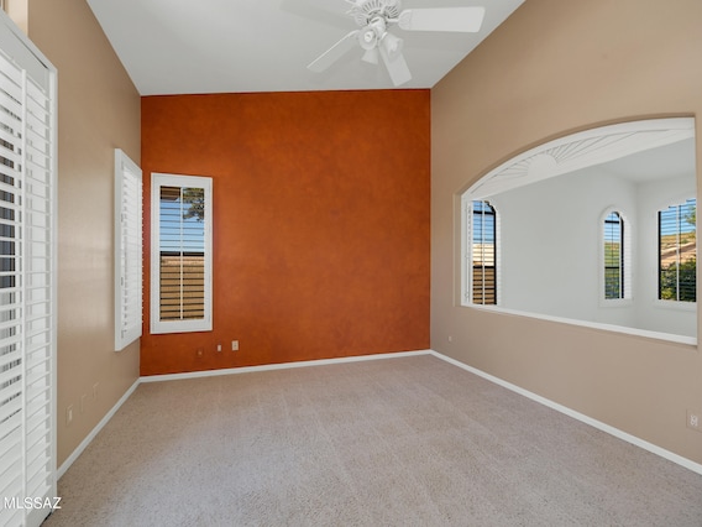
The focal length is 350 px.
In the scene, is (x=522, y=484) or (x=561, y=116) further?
(x=561, y=116)

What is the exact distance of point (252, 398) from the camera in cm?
356

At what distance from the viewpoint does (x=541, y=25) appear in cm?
335

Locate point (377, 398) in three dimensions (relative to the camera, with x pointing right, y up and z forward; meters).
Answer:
(0.26, -1.36, 3.54)

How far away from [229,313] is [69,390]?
2050mm

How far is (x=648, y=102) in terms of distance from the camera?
2.52 meters

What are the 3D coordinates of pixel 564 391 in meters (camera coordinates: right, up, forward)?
(1.92, -1.15, 3.19)

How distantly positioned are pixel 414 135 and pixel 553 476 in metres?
4.37

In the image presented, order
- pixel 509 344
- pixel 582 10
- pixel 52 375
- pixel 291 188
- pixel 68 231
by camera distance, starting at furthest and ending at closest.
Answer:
pixel 291 188 > pixel 509 344 > pixel 582 10 > pixel 68 231 > pixel 52 375

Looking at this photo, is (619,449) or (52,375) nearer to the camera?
(52,375)

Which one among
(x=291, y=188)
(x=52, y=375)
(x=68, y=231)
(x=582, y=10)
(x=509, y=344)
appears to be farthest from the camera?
(x=291, y=188)

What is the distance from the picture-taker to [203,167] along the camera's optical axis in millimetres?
4267

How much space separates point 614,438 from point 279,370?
3412 mm

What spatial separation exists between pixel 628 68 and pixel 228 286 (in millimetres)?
4332

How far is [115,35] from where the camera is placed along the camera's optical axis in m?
3.09

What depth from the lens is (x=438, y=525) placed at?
1.82 meters

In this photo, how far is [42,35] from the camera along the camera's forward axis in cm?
205

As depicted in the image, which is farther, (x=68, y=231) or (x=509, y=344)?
(x=509, y=344)

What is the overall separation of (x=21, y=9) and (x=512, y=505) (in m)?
3.79

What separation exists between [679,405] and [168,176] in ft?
16.5

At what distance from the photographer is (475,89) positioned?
4.28 meters

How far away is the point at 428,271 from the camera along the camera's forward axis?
5.28 m

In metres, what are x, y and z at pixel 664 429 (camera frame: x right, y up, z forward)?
(2.17, -1.15, 2.45)
